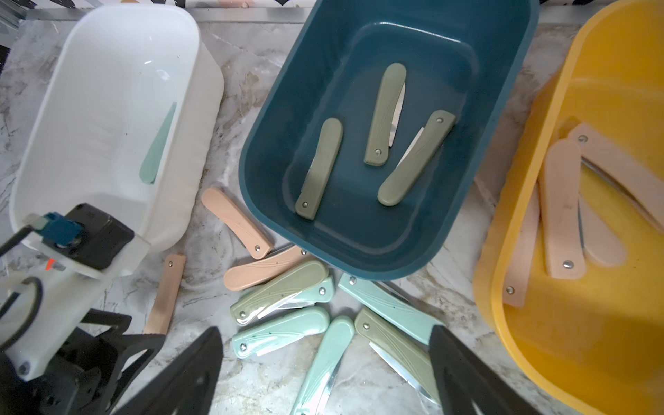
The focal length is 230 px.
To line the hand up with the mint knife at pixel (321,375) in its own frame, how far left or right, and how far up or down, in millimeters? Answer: Left: 6 mm / down: 126 mm
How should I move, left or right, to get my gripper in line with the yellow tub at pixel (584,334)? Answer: Right
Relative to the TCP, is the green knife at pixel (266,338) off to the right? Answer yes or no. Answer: No
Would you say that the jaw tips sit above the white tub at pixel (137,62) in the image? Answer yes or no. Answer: No
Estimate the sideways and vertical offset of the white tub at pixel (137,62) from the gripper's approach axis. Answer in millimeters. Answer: Left: 253 mm / up: 108 mm
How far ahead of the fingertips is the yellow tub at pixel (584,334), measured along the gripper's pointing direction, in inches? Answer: 2.2 in
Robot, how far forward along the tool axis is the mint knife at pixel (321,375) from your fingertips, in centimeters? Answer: 5.8 cm
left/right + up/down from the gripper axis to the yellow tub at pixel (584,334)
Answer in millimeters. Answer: Right: 193 mm / down: 71 mm
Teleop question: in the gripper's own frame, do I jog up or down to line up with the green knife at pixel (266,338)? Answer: Down
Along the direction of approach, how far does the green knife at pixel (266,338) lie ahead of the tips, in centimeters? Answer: 8.0 cm
